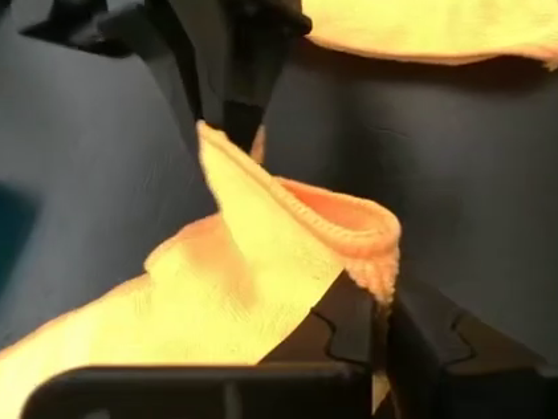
The nearer to the camera, of pixel 517,23 and pixel 382,252, is pixel 382,252.
The nearer to the camera, of pixel 102,116 and pixel 398,123, is pixel 398,123.
The nearer to the camera, of pixel 339,117 and pixel 436,186, is pixel 436,186.
The distance between the lens and pixel 488,105 is 22.2 cm.
The 3D distance between pixel 339,117 and pixel 102,116 comes to 20.7 cm.
